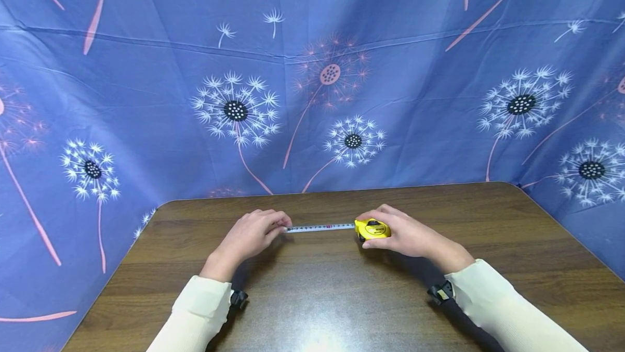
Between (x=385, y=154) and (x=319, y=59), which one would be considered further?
(x=385, y=154)

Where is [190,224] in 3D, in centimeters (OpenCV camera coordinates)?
(-31.4, 14.0, 62.0)

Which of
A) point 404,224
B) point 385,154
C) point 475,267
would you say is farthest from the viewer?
point 385,154

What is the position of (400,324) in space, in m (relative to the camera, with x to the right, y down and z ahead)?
(0.150, 0.280, 0.407)

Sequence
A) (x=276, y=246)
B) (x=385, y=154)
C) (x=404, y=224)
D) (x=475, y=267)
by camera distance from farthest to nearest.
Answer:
(x=385, y=154) → (x=276, y=246) → (x=404, y=224) → (x=475, y=267)

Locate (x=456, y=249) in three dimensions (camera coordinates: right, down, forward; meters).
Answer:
(0.227, 0.128, 0.378)

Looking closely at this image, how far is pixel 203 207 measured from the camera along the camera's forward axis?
2.200 ft

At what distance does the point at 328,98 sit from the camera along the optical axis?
504mm

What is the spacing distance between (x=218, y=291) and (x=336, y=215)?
1.106 ft

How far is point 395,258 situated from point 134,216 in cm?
61.2

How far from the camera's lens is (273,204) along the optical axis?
2.188ft

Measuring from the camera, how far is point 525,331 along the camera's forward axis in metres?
0.307

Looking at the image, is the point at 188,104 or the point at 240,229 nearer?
the point at 240,229

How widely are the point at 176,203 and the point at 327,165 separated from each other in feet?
1.479

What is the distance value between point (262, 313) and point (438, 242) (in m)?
0.338

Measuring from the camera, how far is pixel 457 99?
536mm

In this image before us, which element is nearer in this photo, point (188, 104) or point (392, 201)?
point (188, 104)

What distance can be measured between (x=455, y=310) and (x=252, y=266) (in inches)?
15.49

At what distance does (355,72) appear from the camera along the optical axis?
473 mm

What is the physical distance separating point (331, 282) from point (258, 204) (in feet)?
1.023

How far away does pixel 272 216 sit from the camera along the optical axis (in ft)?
1.541

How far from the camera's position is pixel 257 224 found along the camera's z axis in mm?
445

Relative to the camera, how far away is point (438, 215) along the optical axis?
23.71 inches
